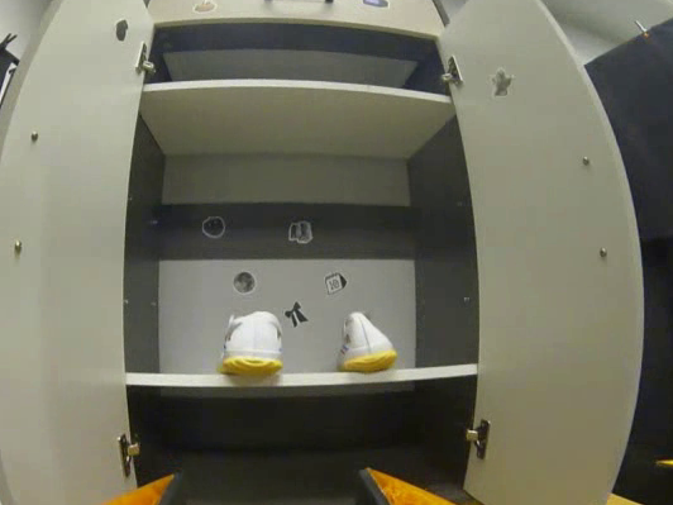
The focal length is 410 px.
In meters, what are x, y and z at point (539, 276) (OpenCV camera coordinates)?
(0.225, 0.023, 0.406)

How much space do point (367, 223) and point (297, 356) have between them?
1.029ft

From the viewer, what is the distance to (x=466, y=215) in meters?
0.578

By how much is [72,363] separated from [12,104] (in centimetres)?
27.8

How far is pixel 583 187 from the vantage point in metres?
0.342

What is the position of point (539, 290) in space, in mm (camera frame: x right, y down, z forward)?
(224, 40, 403)

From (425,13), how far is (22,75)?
0.715 meters

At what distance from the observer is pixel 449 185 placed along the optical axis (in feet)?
2.078

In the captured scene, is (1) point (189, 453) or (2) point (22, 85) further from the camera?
(1) point (189, 453)

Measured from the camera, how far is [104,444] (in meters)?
0.352

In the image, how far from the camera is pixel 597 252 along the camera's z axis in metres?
0.324

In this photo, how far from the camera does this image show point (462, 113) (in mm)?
575

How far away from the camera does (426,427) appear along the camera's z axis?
61.8cm

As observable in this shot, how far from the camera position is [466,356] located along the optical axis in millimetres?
545

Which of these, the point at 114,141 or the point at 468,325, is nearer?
the point at 114,141

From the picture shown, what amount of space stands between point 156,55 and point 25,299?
1.816 ft

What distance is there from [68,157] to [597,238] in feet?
1.669

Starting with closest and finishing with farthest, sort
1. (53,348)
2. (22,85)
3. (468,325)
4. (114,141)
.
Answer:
(22,85) < (53,348) < (114,141) < (468,325)

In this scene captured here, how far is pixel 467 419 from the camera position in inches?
19.71

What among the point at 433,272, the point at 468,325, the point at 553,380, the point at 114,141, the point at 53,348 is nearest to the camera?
the point at 53,348

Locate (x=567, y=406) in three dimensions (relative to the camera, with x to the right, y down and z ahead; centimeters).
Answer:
(23.7, 16.1, 32.8)

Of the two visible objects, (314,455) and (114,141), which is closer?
(114,141)

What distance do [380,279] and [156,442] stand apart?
1.725ft
